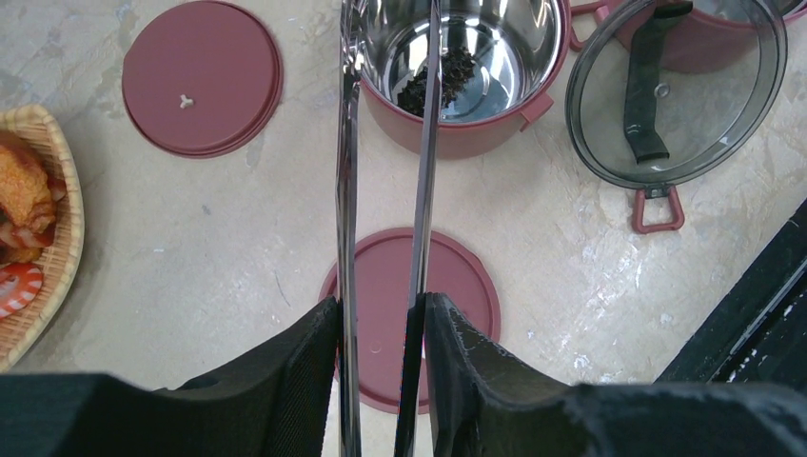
What is the remaining forward travel for the fingers to reach the orange woven tray at (29, 121), in cm? Answer in a sentence.

It's 20.4 centimeters.

Is the gripper more to the left than the orange woven tray at (29, 121) is?

no

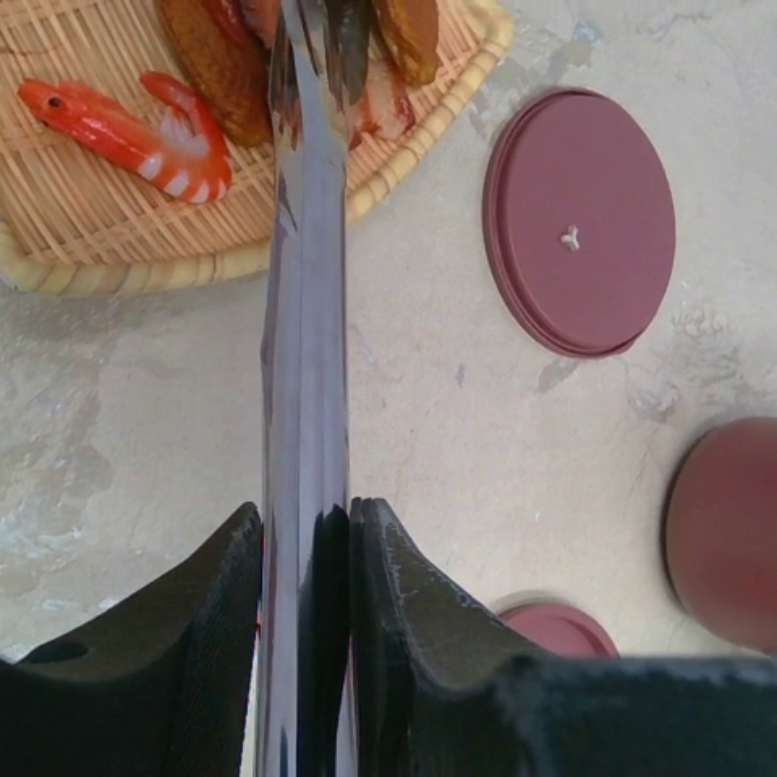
What is the remaining forward travel for the fingers to reach the brown food at (220, 63), in cm? Answer in a sentence.

It's 17.9 centimeters.

Is the gripper more to the left than the brown food at (220, 63) is?

no

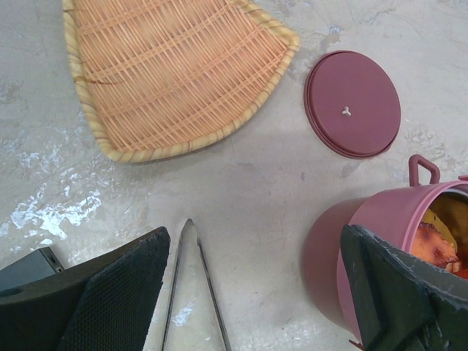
What is the remaining forward travel for the fingers to reach the orange woven tray at (178, 62), in cm? Answer in a sentence.

It's 22.8 centimeters.

Is the gripper more to the left than the lid at (351, 100) is?

yes

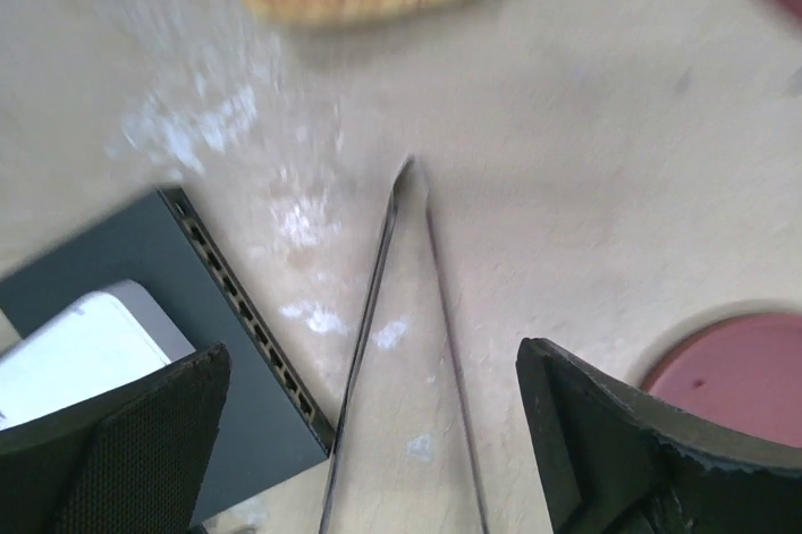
What is the remaining forward travel for the fingers to reach the lid at (769, 374), in cm? Answer in a sentence.

It's 5.2 centimeters.

Is the gripper more to the left than the lid at (769, 374) is?

yes

